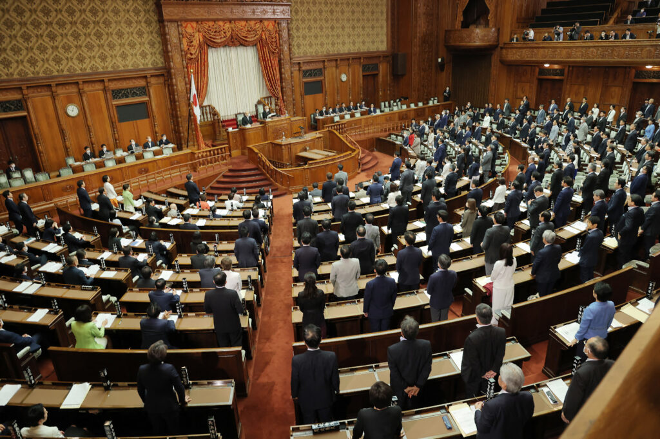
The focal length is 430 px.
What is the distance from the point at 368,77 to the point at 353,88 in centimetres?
134

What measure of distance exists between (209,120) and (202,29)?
3413 millimetres

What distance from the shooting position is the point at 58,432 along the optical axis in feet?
11.9

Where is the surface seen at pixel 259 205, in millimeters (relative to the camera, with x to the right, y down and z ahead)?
(-1653, -325, 10078)

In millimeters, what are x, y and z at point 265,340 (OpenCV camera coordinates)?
(-949, 1780, 6305)

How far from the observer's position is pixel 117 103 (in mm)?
15039

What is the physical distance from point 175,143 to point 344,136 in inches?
274

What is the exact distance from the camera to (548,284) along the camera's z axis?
5.63 metres

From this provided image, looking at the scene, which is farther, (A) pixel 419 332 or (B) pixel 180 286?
(B) pixel 180 286

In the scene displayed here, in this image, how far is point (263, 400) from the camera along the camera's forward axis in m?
5.17

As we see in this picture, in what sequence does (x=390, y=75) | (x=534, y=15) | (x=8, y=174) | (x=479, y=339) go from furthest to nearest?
(x=390, y=75) → (x=534, y=15) → (x=8, y=174) → (x=479, y=339)

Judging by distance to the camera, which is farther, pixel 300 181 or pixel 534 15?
pixel 534 15

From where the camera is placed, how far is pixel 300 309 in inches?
198

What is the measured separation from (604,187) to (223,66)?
1468 centimetres

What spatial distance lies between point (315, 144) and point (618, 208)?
469 inches

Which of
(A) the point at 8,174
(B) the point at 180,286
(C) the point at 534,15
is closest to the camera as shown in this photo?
(B) the point at 180,286

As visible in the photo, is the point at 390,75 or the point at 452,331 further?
the point at 390,75

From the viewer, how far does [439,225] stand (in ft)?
20.8

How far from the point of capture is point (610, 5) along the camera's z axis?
17125 mm

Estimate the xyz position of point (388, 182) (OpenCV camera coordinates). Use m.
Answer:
(1.57, -0.99, 11.44)

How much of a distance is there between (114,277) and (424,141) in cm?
1380

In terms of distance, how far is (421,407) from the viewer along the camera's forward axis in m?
4.66

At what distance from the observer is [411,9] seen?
860 inches
